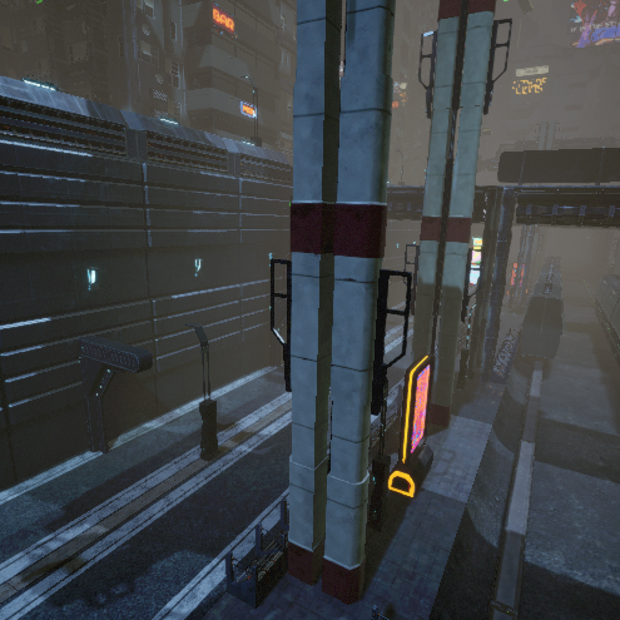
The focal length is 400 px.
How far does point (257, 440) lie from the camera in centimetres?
1842

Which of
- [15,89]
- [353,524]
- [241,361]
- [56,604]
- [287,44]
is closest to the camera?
[353,524]

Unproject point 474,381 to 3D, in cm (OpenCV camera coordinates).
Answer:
(1075, 466, 2525)

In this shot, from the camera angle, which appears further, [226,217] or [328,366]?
[226,217]

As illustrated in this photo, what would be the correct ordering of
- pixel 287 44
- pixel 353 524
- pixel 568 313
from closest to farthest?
pixel 353 524 < pixel 287 44 < pixel 568 313

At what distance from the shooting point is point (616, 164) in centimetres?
2368

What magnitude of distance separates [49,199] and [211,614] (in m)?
14.3

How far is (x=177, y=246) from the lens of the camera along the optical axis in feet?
65.6

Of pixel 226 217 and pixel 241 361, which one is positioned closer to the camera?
pixel 226 217

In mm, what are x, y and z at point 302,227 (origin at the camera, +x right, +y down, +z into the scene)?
(-137, -1852, 9070)

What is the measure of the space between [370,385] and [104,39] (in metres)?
32.8

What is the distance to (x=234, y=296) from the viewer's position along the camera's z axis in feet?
78.2

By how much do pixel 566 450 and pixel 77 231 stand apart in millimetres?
24348

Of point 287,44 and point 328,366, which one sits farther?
point 287,44

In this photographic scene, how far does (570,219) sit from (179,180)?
2069 cm

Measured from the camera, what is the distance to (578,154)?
24695 millimetres

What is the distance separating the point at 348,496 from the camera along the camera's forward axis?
9744 millimetres

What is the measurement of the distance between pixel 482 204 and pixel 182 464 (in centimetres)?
2147

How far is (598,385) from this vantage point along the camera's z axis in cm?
2749

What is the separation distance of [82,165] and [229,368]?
13.1m

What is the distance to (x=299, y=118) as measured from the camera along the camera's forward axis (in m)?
8.66

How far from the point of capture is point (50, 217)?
50.0ft

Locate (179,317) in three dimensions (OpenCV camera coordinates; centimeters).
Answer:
(-642, 39, 2070)
